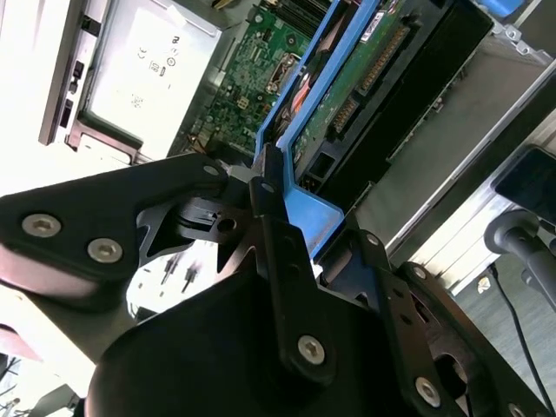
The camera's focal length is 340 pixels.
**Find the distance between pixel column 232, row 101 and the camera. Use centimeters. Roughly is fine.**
43

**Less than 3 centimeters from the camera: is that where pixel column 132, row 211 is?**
No

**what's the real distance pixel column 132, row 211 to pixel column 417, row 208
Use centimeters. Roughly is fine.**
31

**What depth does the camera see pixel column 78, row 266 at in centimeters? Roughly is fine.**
6

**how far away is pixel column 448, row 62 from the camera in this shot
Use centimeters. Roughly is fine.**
12

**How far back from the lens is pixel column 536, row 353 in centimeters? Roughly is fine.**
201

